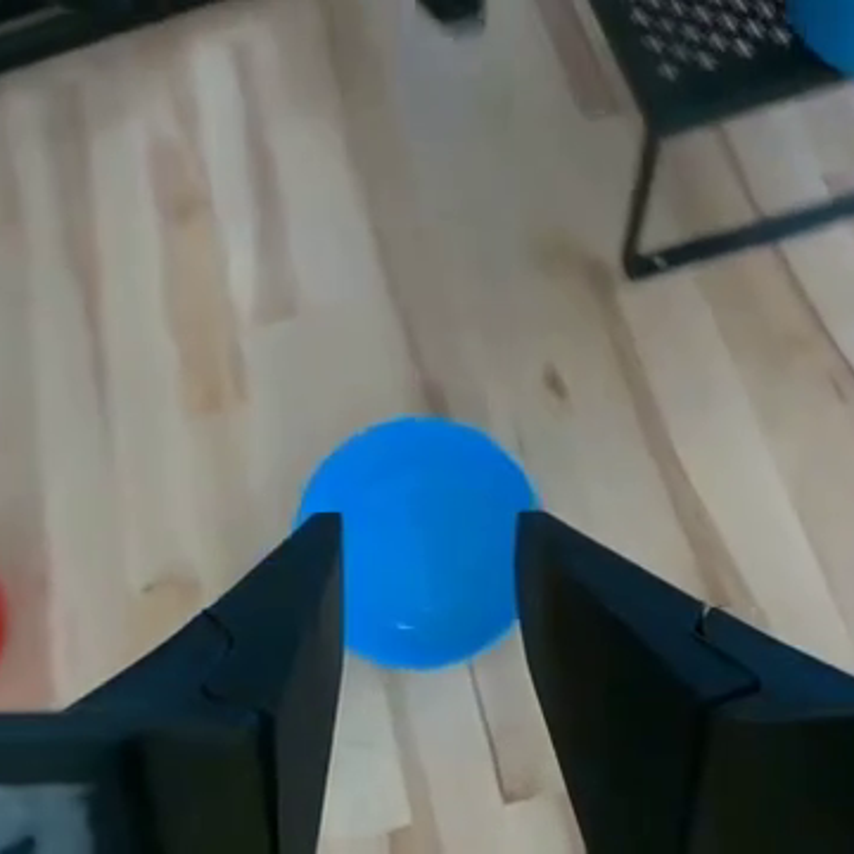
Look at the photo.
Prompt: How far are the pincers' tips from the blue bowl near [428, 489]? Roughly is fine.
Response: 30 centimetres from the fingertips.

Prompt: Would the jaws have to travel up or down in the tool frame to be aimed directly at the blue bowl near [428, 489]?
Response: Move down.

